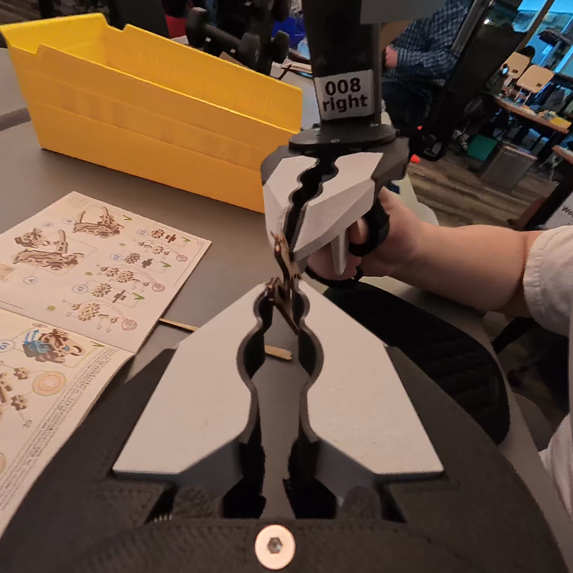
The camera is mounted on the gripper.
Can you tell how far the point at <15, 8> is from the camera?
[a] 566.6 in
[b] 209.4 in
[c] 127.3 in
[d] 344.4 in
c

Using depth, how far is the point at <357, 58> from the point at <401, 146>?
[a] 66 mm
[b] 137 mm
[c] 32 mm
a

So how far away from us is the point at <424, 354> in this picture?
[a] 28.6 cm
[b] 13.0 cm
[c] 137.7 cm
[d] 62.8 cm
a

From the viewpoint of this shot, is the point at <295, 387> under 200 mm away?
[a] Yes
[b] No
b

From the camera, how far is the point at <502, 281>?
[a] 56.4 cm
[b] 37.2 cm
b

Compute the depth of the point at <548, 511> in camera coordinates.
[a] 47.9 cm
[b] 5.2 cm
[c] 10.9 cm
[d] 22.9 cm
d

